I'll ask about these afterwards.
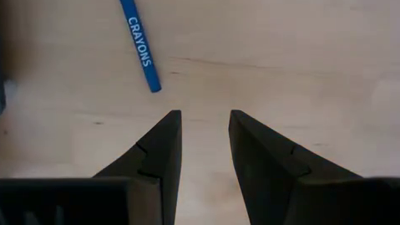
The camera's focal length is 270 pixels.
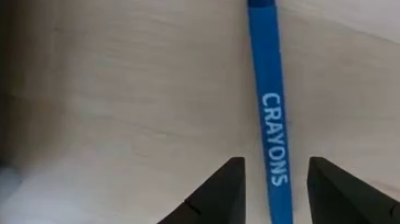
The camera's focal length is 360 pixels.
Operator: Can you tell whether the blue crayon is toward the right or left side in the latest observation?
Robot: Right
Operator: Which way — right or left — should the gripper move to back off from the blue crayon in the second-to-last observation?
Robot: Right
